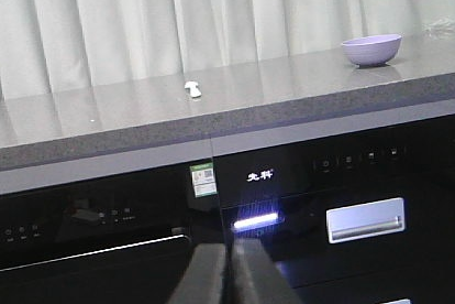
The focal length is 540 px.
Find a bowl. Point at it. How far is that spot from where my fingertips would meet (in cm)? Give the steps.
Where the fingertips would meet: pixel (227, 276), depth ≈ 12.0 cm
Bowl: pixel (370, 51), depth ≈ 124.2 cm
Forward = object depth − fingertip depth = 124.2 − 12.0 = 112.2 cm
Right of the fingertips ≈ 33.0 cm
Down from the fingertips ≈ -23.3 cm
Straight-line distance = √(forward² + right² + down²) = √(112.2² + 33.0² + (-23.3)²) = 119.3 cm
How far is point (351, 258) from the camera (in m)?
1.126
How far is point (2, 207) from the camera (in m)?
0.997
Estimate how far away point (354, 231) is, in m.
1.107
